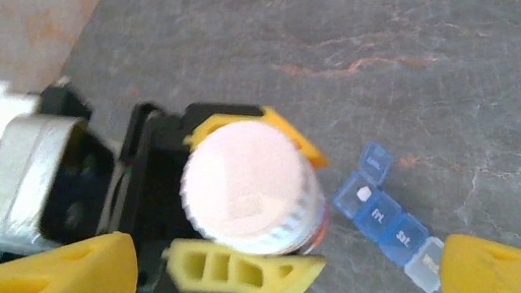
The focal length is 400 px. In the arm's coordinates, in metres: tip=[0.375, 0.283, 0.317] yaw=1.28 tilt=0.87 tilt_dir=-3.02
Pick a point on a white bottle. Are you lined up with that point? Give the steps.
White bottle: at (248, 184)
Spot straight below the gripper: (429, 240)
Error right in the picture ~ -0.023 m
Error up in the picture ~ 0.019 m
Picture right, in the arm's axes = (cos(yaw), sin(yaw)) = (cos(1.28), sin(1.28)) = (0.287, 0.958)
Picture up, in the arm's axes = (-sin(yaw), cos(yaw)) = (-0.958, 0.287)
Move = error right * picture right + error up * picture up = -0.023 * (0.287, 0.958) + 0.019 * (-0.958, 0.287) = (-0.025, -0.017) m
New position = tip + move = (0.375, 0.283) + (-0.025, -0.017) = (0.350, 0.266) m
Length of the move = sqrt((-0.025)**2 + (-0.017)**2) = 0.030 m
Lined up (within 0.02 m)? 0.030 >= 0.02, so no
